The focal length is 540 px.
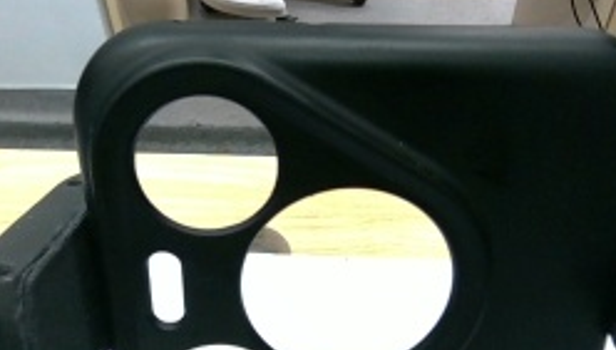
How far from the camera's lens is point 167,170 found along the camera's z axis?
0.33 metres

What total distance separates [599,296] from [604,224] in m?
0.01

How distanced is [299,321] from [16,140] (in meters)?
1.42

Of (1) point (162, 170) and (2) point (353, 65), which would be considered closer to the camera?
(2) point (353, 65)

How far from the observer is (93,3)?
1.27m

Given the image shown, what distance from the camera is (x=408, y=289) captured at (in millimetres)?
238

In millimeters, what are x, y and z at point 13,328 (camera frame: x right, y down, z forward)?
(-35, 18, 64)

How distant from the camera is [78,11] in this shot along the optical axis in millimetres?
1281

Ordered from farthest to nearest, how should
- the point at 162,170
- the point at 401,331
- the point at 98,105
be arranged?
the point at 162,170 > the point at 401,331 > the point at 98,105

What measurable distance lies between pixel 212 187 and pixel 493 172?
261mm

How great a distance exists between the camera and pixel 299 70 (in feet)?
0.22

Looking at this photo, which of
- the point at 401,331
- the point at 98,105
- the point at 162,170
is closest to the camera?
the point at 98,105

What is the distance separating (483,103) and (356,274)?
18.3 centimetres

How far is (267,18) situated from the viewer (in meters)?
1.80

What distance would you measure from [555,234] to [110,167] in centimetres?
6.3

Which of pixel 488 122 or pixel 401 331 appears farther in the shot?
pixel 401 331

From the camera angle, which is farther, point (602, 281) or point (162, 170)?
point (162, 170)

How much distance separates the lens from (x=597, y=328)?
3.31 inches

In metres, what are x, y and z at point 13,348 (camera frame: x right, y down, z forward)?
(-0.035, 0.021, 0.064)

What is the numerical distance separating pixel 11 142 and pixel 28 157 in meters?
1.22

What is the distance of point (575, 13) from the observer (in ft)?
4.00

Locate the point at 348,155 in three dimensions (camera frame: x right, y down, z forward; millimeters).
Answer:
(5, -3, 72)

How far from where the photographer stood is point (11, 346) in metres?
0.06
